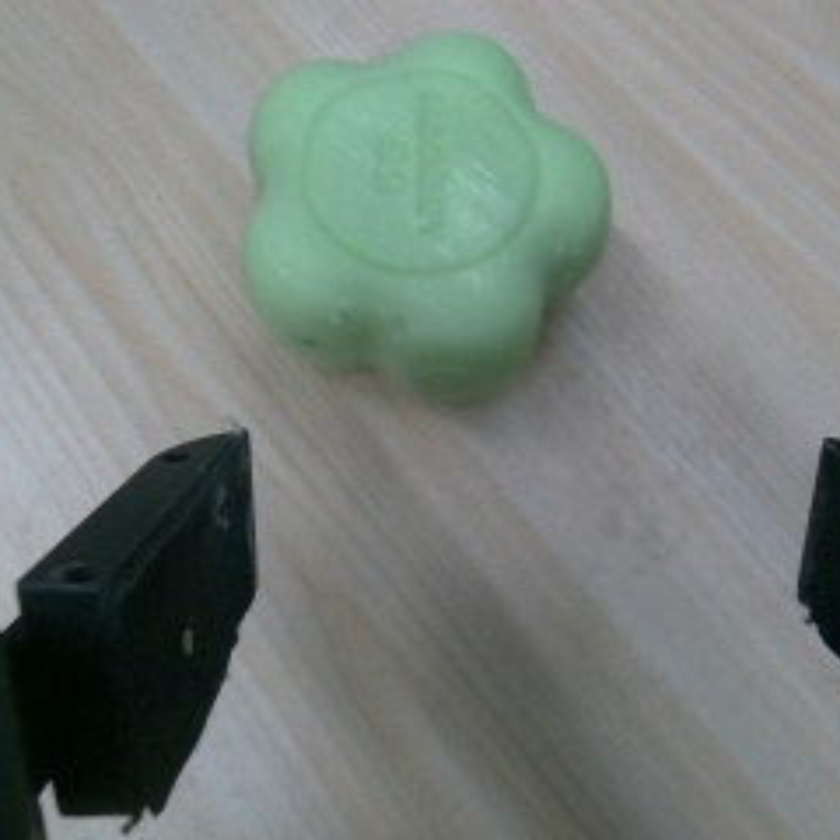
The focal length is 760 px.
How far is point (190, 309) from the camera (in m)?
0.152
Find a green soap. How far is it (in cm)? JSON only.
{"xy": [432, 215], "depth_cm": 12.0}
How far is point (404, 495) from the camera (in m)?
0.145
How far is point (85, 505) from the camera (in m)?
0.142
